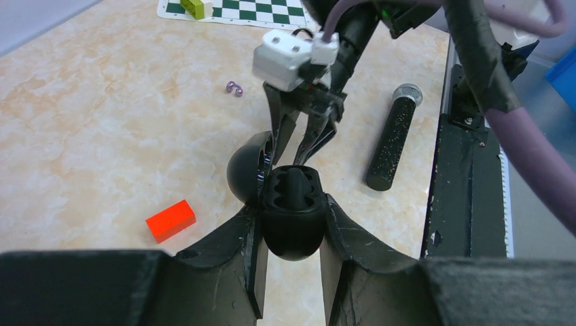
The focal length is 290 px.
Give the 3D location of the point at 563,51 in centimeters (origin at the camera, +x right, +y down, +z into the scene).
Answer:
(68.7, -28.4, 73.8)

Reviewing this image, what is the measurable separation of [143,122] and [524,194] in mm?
625

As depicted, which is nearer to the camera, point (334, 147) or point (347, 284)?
point (347, 284)

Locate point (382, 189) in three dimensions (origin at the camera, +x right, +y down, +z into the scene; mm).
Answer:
(133, 40, 434)

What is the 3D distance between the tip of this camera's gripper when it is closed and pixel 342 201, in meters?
0.29

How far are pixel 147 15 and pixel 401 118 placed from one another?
529 mm

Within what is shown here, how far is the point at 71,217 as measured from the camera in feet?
1.14

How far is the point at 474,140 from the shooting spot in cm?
53.7

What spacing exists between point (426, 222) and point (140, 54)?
0.55 m

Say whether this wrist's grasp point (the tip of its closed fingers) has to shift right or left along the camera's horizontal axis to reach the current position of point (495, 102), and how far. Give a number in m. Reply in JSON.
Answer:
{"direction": "right", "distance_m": 0.042}

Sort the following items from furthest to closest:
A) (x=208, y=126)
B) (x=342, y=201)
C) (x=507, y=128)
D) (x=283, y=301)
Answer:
(x=208, y=126)
(x=342, y=201)
(x=283, y=301)
(x=507, y=128)

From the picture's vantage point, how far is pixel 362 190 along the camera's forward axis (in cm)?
44.1

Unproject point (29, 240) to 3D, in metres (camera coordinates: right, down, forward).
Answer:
(-0.295, 0.086, 0.325)

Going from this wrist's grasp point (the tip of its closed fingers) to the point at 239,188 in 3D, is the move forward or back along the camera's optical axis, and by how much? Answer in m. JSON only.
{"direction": "back", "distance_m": 0.042}

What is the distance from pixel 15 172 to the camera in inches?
14.34

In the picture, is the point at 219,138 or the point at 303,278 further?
the point at 219,138

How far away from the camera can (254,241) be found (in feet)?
0.29

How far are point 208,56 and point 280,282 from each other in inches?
16.57

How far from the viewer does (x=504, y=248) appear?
1.377ft

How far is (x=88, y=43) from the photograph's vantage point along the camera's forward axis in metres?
0.51

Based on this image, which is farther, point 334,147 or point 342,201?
point 334,147

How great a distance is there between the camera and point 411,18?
0.998 ft

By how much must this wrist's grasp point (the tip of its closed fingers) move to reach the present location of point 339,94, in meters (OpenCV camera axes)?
(0.047, -0.088, 0.147)

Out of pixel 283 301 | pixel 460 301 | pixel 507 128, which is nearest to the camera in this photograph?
pixel 460 301

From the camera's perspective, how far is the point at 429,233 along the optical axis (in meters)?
0.42

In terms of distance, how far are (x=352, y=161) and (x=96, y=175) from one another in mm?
362

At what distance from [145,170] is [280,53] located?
0.875ft
